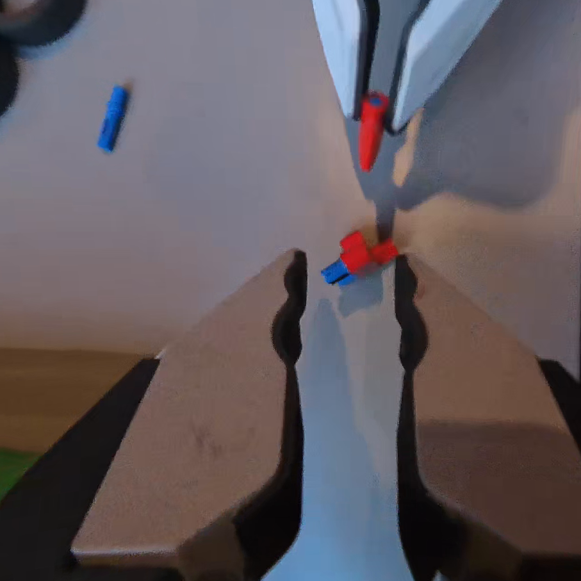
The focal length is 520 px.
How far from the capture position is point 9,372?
0.22 m

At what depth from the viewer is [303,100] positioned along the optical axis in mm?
192

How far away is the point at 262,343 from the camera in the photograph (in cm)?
9.9

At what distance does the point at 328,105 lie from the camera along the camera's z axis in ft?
0.62

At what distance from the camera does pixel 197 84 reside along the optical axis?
20.3 centimetres
